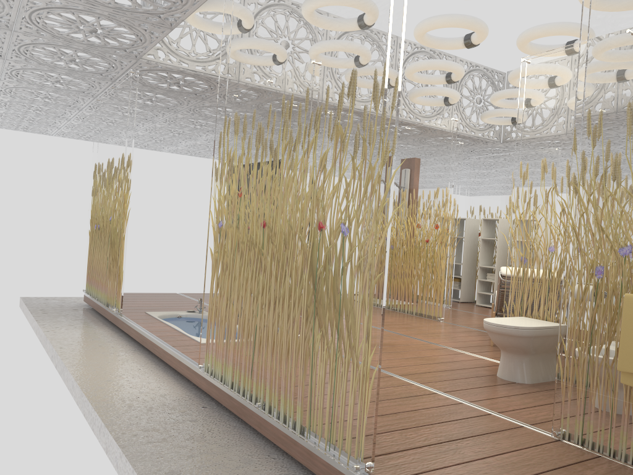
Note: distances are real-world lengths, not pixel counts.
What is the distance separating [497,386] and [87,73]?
19.6ft

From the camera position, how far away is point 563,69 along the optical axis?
4329mm

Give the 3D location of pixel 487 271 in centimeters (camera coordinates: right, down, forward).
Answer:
(290, 57, 931)

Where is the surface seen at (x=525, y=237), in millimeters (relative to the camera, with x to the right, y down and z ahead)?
(1729, -3, 4529)

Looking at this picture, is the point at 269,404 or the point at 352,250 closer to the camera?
the point at 352,250

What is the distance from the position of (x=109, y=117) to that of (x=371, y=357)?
17.9 ft

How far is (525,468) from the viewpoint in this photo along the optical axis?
2447mm

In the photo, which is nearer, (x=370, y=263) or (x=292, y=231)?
(x=370, y=263)

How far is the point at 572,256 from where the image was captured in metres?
2.84

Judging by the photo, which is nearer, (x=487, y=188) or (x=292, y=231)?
(x=292, y=231)

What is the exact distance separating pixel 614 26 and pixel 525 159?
75.3 inches

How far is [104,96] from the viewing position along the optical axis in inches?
273

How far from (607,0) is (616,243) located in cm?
123

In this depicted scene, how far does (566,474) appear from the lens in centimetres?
242

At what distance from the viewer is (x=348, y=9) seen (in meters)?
2.47

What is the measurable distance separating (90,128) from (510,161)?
8.00 metres

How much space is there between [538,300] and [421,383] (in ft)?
4.25

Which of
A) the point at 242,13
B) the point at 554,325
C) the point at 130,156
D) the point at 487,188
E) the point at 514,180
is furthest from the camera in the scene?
the point at 487,188

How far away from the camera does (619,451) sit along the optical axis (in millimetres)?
2581

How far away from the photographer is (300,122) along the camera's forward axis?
2.77 metres

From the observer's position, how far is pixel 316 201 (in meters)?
2.61

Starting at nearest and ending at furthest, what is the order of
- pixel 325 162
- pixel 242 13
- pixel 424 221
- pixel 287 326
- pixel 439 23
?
pixel 325 162, pixel 287 326, pixel 242 13, pixel 439 23, pixel 424 221

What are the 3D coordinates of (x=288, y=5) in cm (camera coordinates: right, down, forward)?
(-15, -125, 295)
